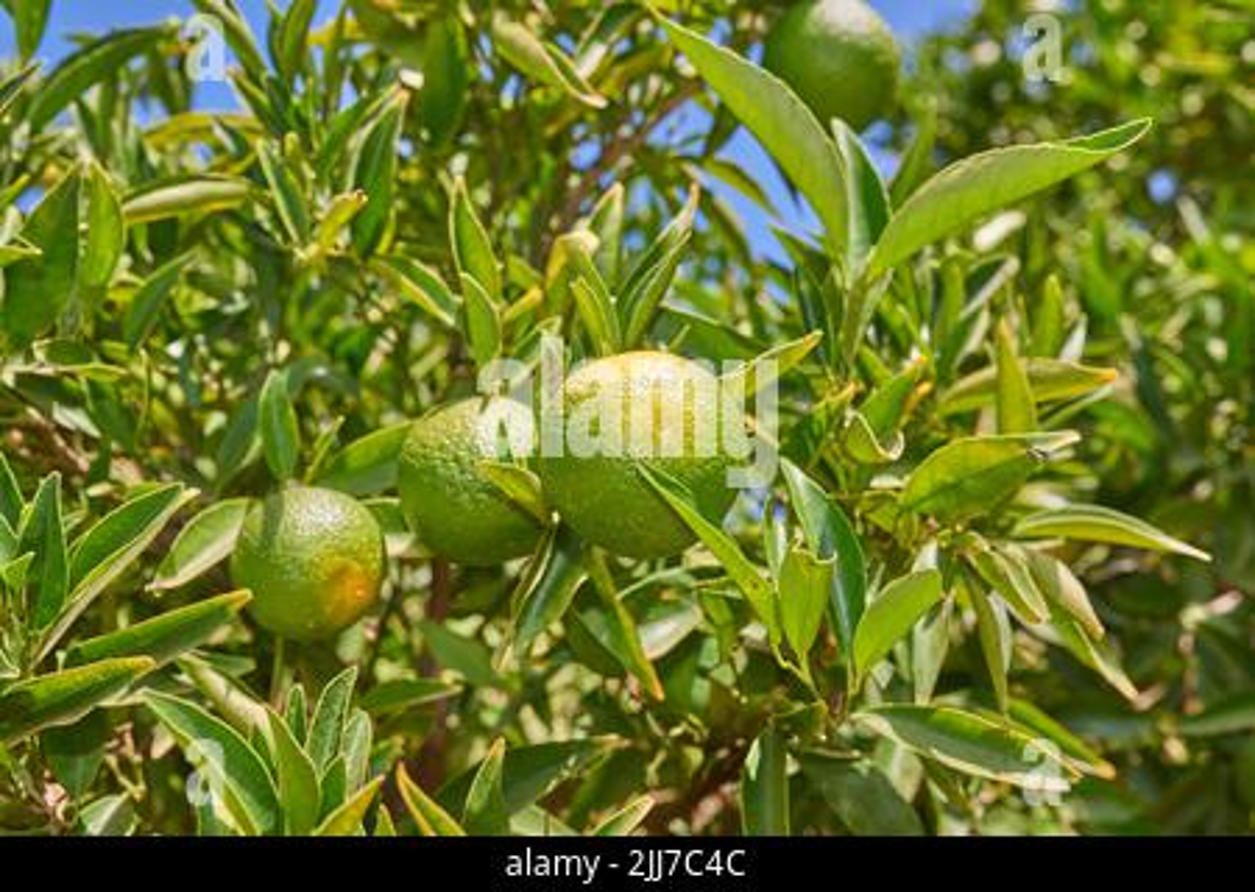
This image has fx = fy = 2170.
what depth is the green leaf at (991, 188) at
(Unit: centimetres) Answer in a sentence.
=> From the viewpoint of this photo, the green leaf at (991, 188) is 63.3 centimetres away.
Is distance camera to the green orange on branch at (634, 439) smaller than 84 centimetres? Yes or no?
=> Yes.
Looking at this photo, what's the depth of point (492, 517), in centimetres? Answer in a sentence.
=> The range from the camera to point (492, 517) is 66.2 centimetres.
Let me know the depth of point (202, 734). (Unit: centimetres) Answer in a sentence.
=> From where the picture was taken, point (202, 734) is about 61.1 centimetres away.
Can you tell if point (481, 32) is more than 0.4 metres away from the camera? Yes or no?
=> Yes.
